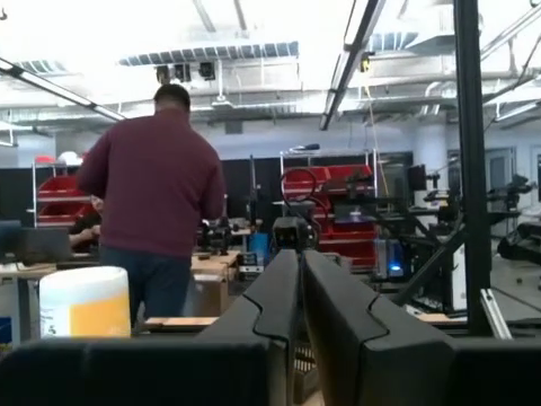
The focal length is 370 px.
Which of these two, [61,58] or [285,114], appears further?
[285,114]

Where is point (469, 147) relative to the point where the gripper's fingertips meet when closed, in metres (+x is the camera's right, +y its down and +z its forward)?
(0.381, -0.129, 0.606)

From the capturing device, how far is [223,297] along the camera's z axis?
2.575 m

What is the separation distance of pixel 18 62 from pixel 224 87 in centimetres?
237.5

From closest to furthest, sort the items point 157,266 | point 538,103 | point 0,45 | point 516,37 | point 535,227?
1. point 535,227
2. point 157,266
3. point 0,45
4. point 516,37
5. point 538,103

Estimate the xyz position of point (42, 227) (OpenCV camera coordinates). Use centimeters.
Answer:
(-151.1, 16.1, 238.6)

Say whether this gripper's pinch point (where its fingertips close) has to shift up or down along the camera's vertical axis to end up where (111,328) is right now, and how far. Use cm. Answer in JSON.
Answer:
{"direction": "down", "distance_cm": 13.9}

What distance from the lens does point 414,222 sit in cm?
300.6

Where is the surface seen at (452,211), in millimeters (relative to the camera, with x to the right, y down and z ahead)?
(1589, 75, 3183)

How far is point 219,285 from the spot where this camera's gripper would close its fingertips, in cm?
250.2

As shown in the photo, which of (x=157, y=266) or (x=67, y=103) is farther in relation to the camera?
(x=67, y=103)

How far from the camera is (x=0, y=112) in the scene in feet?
16.296

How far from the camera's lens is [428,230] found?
9.292ft

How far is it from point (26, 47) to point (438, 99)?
5099 mm

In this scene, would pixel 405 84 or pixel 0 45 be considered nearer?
pixel 0 45

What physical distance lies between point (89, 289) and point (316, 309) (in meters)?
0.432

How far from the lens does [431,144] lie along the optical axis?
16.639ft

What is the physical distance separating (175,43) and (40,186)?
2.612 meters

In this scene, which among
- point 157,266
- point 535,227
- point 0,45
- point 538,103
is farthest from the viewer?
point 538,103

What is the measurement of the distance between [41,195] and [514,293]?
5.656m

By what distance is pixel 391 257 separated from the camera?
3.937 meters

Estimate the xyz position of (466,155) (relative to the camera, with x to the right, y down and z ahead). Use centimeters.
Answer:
(38.5, -9.4, 71.9)

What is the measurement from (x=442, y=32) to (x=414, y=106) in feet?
4.001

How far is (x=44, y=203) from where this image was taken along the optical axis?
15.169 ft

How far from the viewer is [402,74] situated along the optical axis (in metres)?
4.830

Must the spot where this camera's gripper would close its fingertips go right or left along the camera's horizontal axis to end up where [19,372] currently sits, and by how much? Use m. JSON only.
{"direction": "left", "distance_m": 0.034}

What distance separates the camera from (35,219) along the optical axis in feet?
15.169
